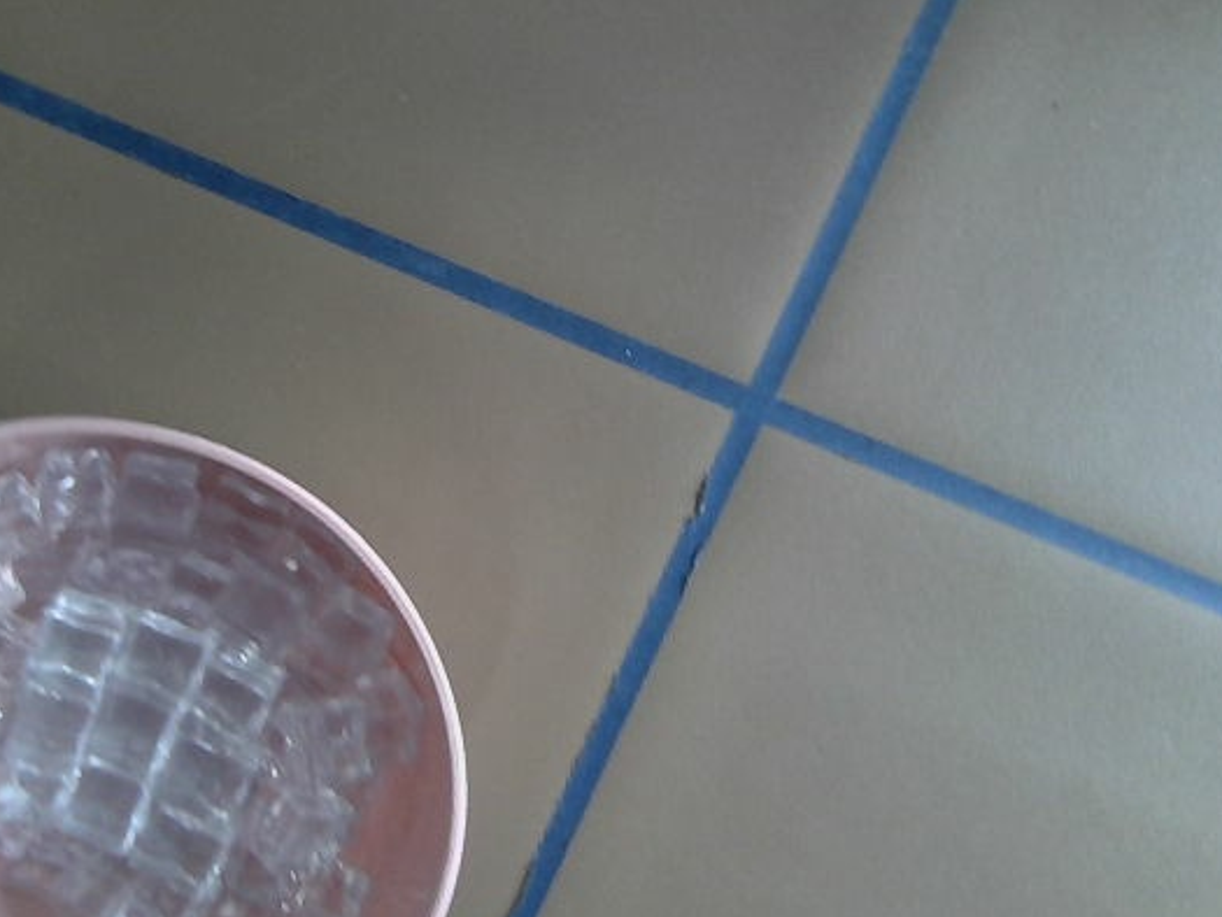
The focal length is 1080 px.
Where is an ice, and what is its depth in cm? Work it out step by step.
Pixel: (161, 482)
Endpoints: (118, 494), (199, 501)
Size in pixels = √((199 - 118)² + (501 - 494)²) = 81 px
Physical size ≈ 2.3 cm
Depth = focal length × physical size / size in pixels = 1080 × 2.3 / 81 = 30.7 cm
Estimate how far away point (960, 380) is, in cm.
37.1
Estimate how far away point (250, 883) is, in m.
0.33
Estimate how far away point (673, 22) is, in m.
0.36
